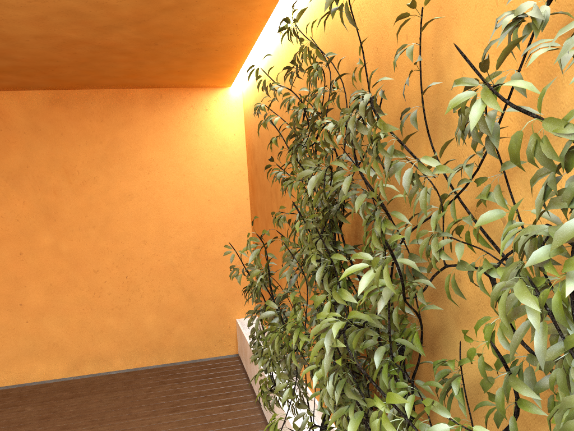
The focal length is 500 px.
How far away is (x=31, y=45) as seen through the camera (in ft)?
11.8

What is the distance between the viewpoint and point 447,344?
166 cm

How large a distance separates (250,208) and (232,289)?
0.94 metres

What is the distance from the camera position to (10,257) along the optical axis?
5081 mm

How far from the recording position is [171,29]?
346 cm

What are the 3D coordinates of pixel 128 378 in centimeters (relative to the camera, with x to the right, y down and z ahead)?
(-162, 166, 508)

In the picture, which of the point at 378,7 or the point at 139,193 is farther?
the point at 139,193

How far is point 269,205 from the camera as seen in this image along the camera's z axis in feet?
14.7

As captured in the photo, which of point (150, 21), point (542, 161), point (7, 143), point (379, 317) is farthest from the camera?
point (7, 143)

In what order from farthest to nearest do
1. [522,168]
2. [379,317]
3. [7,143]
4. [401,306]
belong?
[7,143] > [401,306] > [379,317] > [522,168]

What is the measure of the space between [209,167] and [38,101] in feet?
6.05

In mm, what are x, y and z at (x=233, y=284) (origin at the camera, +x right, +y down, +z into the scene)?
(-605, 782, 5617)

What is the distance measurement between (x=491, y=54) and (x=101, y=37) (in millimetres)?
3006

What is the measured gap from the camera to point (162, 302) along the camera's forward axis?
5447mm

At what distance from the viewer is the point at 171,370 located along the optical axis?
5227 millimetres

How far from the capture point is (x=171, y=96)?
5377 mm

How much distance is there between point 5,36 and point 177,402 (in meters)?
3.20

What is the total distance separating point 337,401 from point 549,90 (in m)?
0.91

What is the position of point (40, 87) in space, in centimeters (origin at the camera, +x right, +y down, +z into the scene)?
(-246, -127, 497)

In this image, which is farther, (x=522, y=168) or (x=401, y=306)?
(x=401, y=306)

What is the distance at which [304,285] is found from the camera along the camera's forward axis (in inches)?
137

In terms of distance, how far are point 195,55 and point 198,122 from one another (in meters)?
1.34

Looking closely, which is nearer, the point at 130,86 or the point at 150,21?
the point at 150,21
